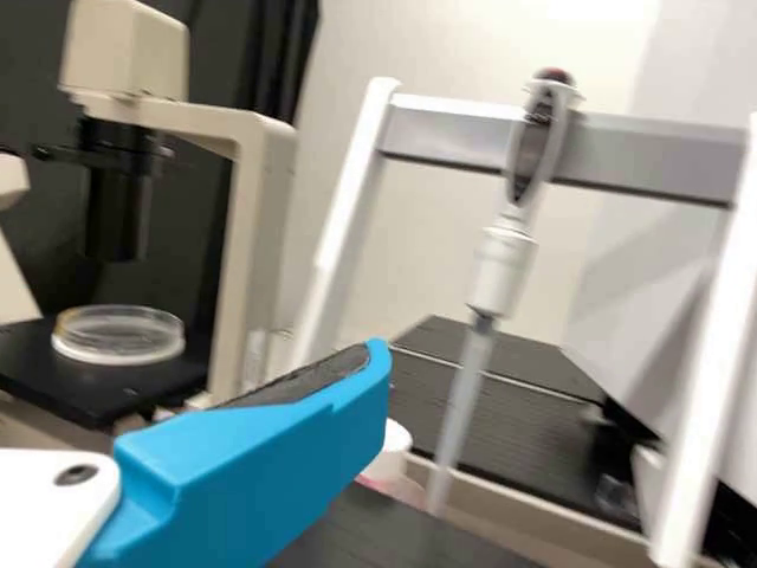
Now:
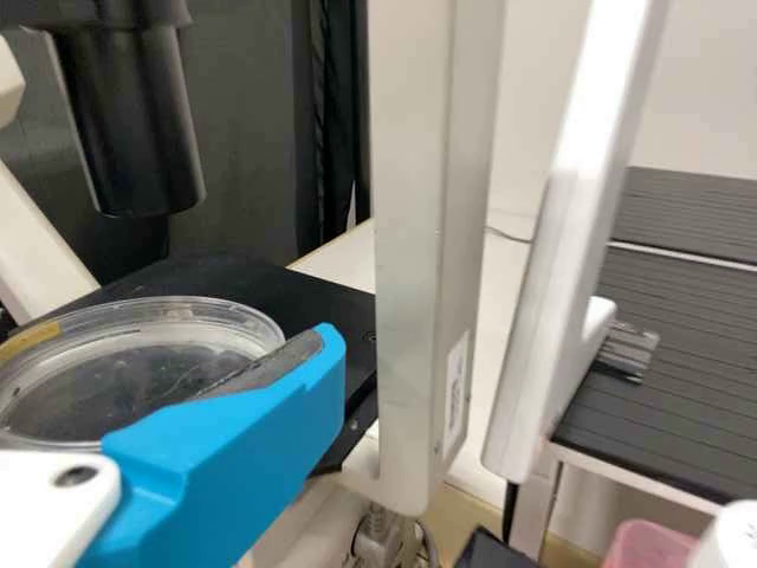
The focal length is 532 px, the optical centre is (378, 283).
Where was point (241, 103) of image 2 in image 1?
[159, 234]
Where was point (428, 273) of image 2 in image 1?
[244, 289]
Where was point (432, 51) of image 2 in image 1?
[252, 205]
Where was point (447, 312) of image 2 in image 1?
[251, 311]
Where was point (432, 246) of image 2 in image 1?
[246, 277]
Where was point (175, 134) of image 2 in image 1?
[135, 225]
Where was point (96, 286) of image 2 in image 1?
[42, 316]
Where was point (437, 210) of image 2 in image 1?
[249, 262]
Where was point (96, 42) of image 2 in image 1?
[111, 178]
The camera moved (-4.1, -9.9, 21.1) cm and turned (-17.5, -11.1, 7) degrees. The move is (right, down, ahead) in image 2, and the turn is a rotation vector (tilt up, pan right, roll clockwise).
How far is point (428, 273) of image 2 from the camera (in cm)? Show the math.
In image 1: (244, 289)
Lens distortion: small
Without the rotation = (244, 289) rotated by (17.5, 11.1, -7) degrees = (339, 135)
Parallax in y = 135 - 273 = -138 px
Pixels from centre = 135 - 283 = -148 px
Depth = (focal length · move down - pixels from centre · move ahead) / parallax = (532 · (-9.9) - (-148) · 21.1) / (-138) = (-5266.8 - (-3122.8)) / (-138) = -2144 / (-138) = 15.5 cm
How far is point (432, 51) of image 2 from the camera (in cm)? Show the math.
In image 1: (252, 205)
Lens distortion: small
Without the rotation = (252, 205) rotated by (17.5, 11.1, -7) degrees = (332, 42)
Parallax in x = 332 - 432 = -100 px
Pixels from centre = 332 - 378 = -46 px
Depth = (focal length · move right - pixels from centre · move ahead) / parallax = (532 · (-4.1) - (-46) · 21.1) / (-100) = (-2181.2 - (-970.6)) / (-100) = -1210.6 / (-100) = 12.1 cm
